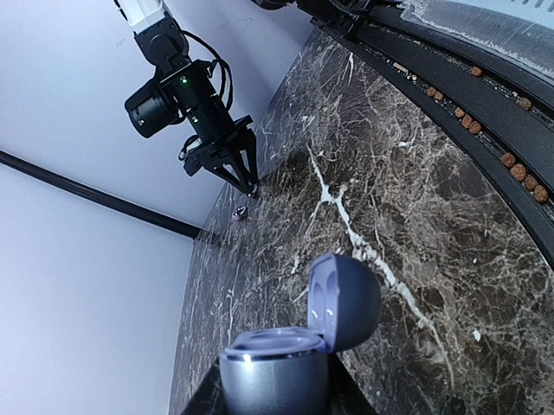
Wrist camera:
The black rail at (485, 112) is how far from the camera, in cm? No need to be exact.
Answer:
13 centimeters
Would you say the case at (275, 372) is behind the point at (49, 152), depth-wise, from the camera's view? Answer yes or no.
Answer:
no
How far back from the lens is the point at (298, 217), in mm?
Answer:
300 millimeters
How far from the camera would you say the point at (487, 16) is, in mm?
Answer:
126 millimeters
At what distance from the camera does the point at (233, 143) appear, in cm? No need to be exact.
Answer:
42 centimeters
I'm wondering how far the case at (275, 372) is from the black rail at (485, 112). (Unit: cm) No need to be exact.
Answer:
16 centimeters
